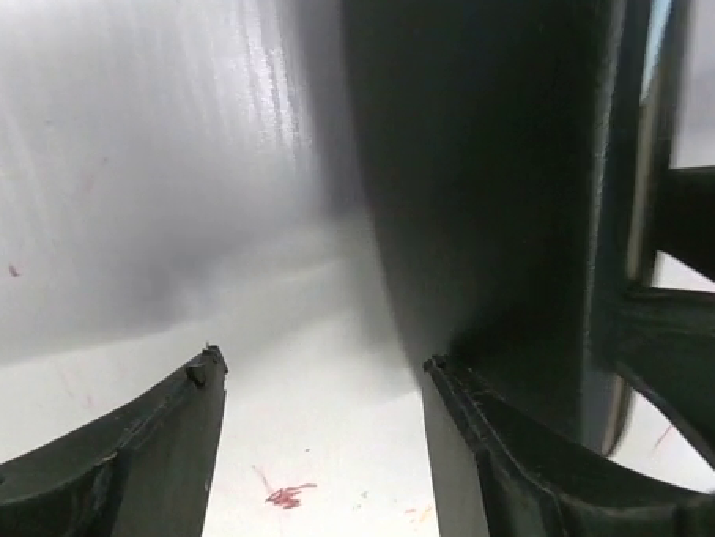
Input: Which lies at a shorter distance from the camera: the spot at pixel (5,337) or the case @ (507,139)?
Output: That's the case @ (507,139).
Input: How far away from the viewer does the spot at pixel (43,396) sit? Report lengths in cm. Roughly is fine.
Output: 15 cm from the camera.
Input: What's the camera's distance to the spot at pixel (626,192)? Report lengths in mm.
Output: About 101 mm.
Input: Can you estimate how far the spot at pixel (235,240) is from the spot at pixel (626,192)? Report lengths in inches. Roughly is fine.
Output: It comes to 3 in.
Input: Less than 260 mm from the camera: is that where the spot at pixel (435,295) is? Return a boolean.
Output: true
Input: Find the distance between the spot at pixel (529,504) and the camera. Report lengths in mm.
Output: I'd say 65 mm.
